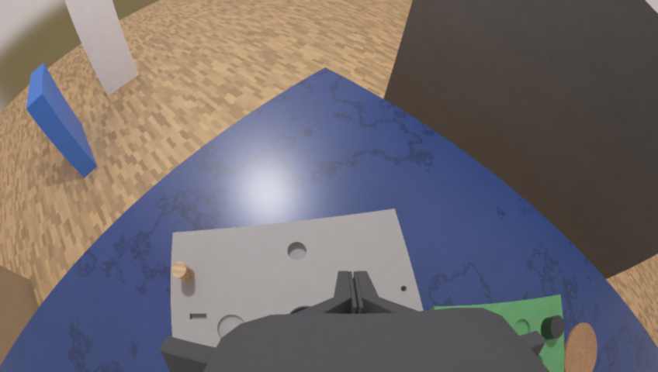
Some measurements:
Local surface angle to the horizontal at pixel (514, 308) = 0°
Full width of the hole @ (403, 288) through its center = 0.5 centimetres
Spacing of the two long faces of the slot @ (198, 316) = 0.5 centimetres
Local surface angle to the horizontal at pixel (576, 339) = 0°
